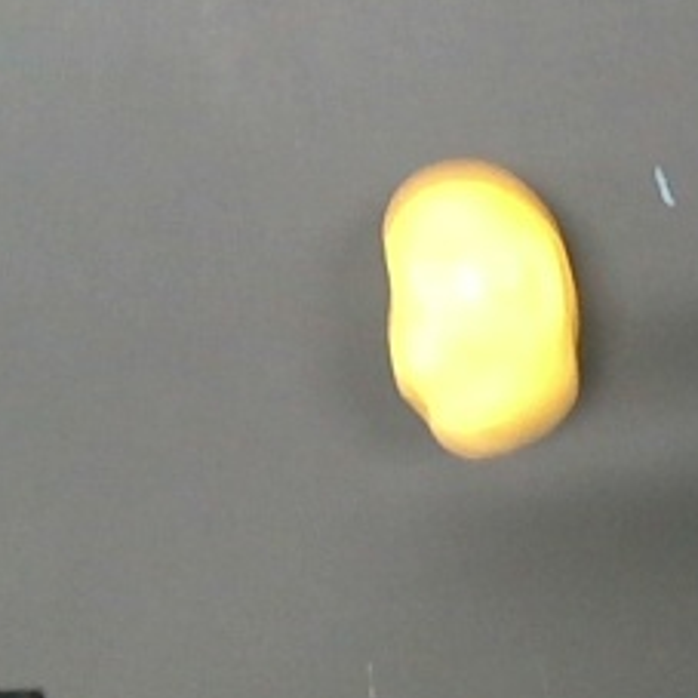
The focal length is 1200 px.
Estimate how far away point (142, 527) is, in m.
0.459
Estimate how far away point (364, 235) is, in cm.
43.6
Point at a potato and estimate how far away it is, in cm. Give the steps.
Location: (481, 312)
Opposite edges: (475, 162), (491, 457)
Size in pixels = sqrt((491 - 475)**2 + (457 - 162)**2) = 295 px
True size ~ 10.3 cm
Distance from the camera = focal length * true size / size in pixels = 1200 * 10.3 / 295 = 41.9 cm
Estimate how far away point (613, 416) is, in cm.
44.5
